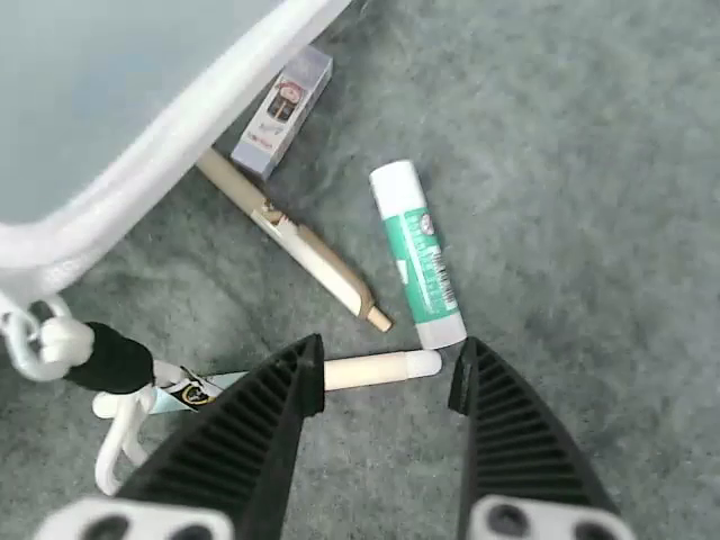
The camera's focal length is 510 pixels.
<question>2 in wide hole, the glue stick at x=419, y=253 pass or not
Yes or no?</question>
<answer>Yes.</answer>
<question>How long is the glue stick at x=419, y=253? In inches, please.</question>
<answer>~3.2 in.</answer>
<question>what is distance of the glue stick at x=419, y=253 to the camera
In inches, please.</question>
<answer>~8.5 in.</answer>
